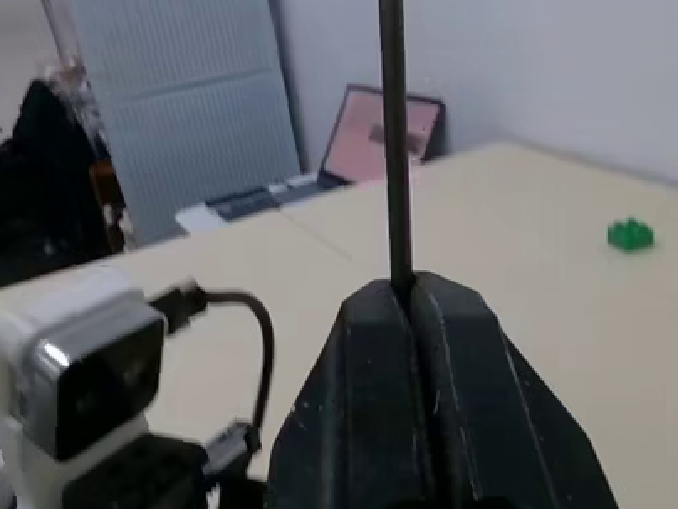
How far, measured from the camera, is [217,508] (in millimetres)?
230

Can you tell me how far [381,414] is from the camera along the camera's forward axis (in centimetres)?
6.5

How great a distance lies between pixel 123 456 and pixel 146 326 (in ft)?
0.15

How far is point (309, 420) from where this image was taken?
67 mm

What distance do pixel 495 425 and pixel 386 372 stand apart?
0.041 ft

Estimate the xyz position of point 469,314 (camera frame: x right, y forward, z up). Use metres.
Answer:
(0.015, 0.079, -0.007)

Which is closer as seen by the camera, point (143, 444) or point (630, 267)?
point (143, 444)

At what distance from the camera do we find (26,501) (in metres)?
0.20

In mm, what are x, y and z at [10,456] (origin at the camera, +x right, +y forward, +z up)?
(-100, 200, -61)

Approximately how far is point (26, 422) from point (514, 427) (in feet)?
0.56

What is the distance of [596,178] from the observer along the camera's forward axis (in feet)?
2.69

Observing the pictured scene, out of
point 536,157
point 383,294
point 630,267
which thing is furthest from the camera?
point 536,157

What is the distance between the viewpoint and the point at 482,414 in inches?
2.56

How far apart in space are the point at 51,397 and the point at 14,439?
25 millimetres

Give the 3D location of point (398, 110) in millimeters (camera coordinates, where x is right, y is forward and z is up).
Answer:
(9, 100, 22)

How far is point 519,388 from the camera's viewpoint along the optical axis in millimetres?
69

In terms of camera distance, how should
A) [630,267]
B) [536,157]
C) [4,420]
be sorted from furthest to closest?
[536,157], [630,267], [4,420]

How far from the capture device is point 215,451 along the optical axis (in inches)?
9.00

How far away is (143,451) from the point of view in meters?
0.22

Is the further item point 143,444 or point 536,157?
point 536,157

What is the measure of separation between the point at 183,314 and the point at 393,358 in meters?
0.18
